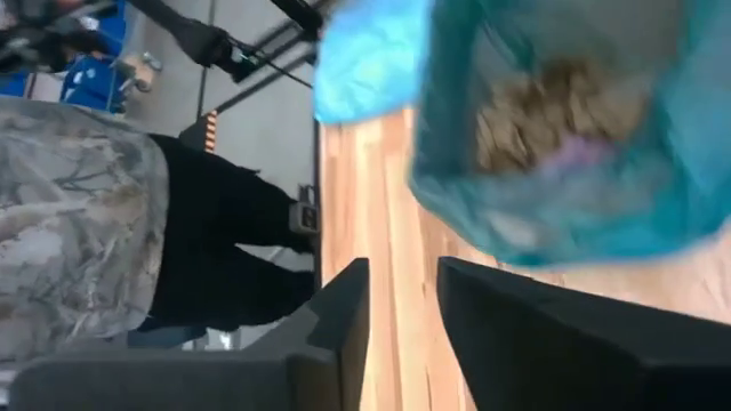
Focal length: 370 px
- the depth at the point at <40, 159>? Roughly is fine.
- Estimated at 61 cm.
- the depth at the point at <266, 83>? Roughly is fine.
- Estimated at 232 cm.
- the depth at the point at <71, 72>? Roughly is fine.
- Estimated at 331 cm.
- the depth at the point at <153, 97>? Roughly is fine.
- Estimated at 338 cm.
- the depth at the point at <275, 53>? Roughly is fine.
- Estimated at 87 cm.
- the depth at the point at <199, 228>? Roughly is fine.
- Estimated at 82 cm.
